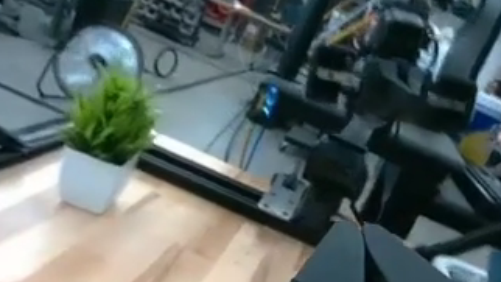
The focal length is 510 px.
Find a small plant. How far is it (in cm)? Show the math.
Pixel: (114, 114)
Edges: (99, 157), (129, 77)
Size in the image = √((129 − 99)² + (157 − 77)²) = 85 px
Actual size ≈ 9.8 cm
Distance = focal length × actual size ÷ size in the image = 510 × 9.8 ÷ 85 = 58.8 cm
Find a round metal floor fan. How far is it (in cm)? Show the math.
Pixel: (103, 49)
Edges: (54, 69), (137, 45)
Size in the image = √((137 − 54)² + (69 − 45)²) = 86 px
Actual size ≈ 52.1 cm
Distance = focal length × actual size ÷ size in the image = 510 × 52.1 ÷ 86 = 309.0 cm
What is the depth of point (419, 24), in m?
0.563
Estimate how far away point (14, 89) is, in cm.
305.8
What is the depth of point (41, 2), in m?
4.523
